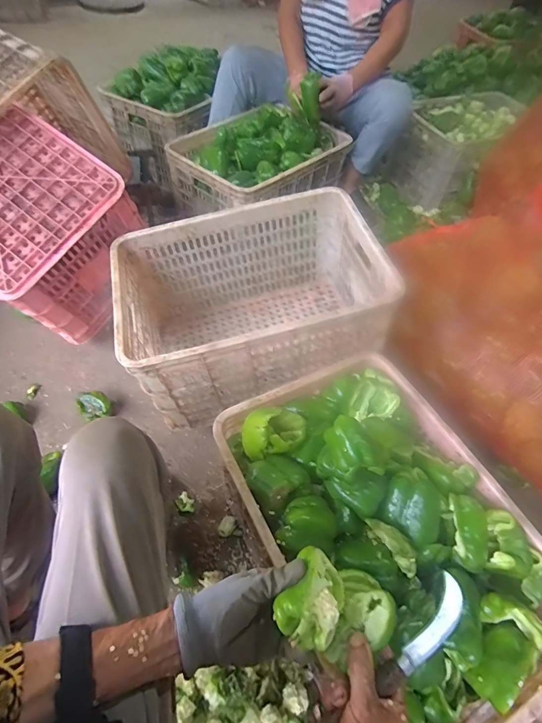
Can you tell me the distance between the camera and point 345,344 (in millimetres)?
835

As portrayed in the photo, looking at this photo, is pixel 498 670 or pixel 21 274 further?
pixel 21 274

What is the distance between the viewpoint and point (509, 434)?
2.857ft

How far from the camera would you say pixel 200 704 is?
0.665 metres

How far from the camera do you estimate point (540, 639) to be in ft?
1.752

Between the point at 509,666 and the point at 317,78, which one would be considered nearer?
the point at 509,666

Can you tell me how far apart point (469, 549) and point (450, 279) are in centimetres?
72.6

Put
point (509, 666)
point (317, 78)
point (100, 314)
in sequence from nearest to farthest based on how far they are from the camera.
1. point (509, 666)
2. point (100, 314)
3. point (317, 78)

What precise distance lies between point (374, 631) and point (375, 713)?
0.200ft

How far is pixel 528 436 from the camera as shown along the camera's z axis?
0.836m

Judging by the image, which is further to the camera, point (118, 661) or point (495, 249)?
point (495, 249)

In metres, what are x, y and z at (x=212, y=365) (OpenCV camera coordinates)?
(-0.109, 0.008, 0.740)

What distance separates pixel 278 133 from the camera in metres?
1.335

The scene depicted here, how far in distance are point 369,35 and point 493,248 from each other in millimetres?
919

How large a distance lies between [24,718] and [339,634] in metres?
0.275

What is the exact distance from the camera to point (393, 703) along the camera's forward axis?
364 millimetres

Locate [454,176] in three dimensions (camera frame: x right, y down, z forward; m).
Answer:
(0.834, -0.838, 1.792)

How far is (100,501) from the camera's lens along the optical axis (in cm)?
40.2

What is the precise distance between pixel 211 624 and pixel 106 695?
3.65 inches

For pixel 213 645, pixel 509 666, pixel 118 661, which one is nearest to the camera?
pixel 118 661

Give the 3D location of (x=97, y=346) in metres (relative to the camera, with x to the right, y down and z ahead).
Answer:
(-0.499, -0.042, 1.134)

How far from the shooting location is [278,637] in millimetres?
381

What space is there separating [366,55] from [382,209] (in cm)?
64.4
